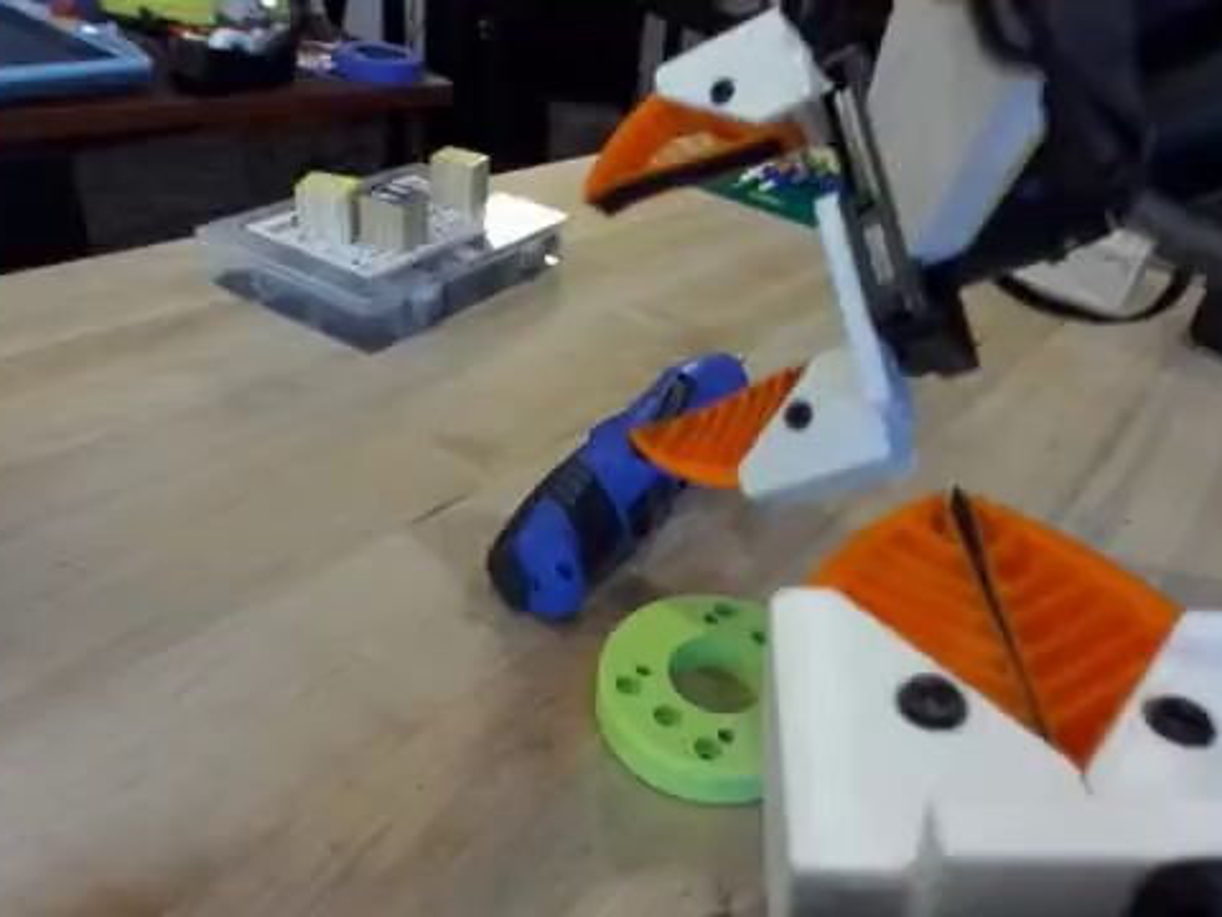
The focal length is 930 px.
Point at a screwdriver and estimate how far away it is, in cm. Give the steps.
Location: (602, 497)
Opposite edges: (581, 443), (663, 519)
Apparent size = √((663 − 581)² + (519 − 443)²) = 112 px
Actual size ≈ 5.0 cm
Depth = focal length × actual size ÷ apparent size = 930 × 5.0 ÷ 112 = 41.5 cm
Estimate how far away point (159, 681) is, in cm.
32.3
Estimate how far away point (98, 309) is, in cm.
50.4
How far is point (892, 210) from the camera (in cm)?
27.9
